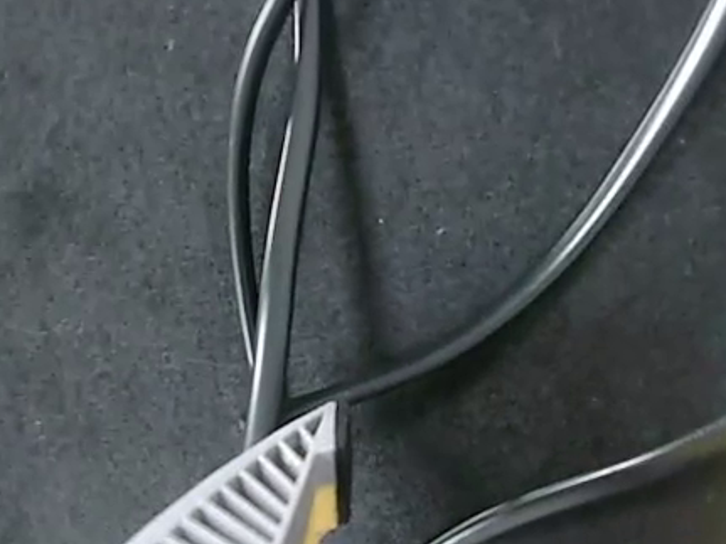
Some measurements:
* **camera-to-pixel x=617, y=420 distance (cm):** 12.2
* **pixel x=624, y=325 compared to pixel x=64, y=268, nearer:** pixel x=624, y=325
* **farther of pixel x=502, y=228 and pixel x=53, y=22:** pixel x=53, y=22
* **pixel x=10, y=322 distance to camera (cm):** 15.8
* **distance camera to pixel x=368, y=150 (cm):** 13.7
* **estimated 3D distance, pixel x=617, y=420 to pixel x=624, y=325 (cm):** 1.5
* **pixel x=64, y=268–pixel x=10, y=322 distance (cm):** 1.7
